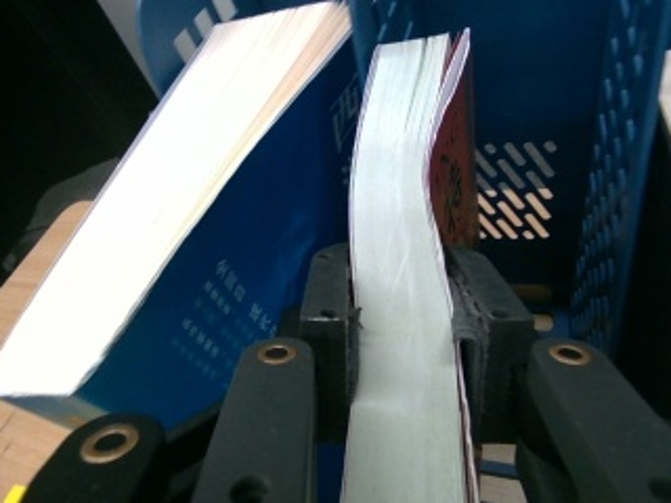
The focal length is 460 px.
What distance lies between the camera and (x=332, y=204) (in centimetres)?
19.0

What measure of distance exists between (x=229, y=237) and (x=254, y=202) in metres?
0.015

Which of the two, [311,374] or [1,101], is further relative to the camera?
[1,101]

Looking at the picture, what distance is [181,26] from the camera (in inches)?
7.32

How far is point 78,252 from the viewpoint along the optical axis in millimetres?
123

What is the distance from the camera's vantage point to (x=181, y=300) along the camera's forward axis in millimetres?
118

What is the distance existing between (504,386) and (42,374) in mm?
95

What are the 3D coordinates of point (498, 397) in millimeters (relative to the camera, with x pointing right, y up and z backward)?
(28, -25, -76)

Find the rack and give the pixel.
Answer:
(604,158)

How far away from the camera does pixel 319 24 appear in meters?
0.173

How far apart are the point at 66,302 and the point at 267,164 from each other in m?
0.066

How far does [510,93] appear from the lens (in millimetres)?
231

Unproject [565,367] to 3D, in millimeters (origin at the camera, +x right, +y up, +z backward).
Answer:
(34, -17, -66)

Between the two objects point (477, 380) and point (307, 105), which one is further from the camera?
point (307, 105)

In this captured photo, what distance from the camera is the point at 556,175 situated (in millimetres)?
264

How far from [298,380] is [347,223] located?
14.6 cm

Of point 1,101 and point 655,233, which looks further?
point 1,101

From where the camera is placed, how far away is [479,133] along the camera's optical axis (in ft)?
0.838

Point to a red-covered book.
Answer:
(399, 210)
